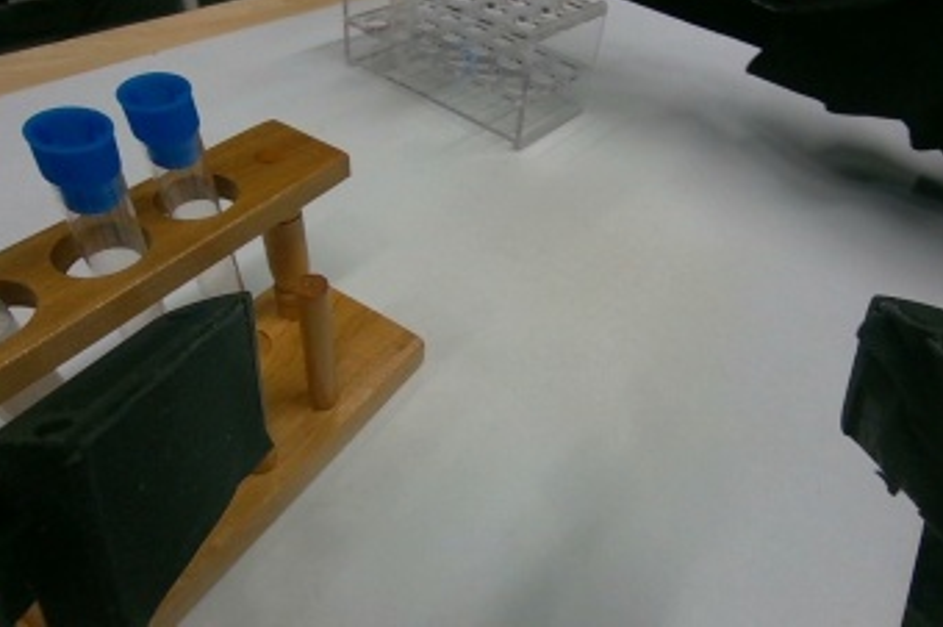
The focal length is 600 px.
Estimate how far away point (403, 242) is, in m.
0.300
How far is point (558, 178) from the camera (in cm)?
35.7
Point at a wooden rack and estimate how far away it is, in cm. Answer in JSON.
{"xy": [273, 167], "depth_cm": 18.7}
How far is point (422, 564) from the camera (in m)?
0.191
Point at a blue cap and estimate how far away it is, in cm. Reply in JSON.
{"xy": [156, 98], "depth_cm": 14.5}
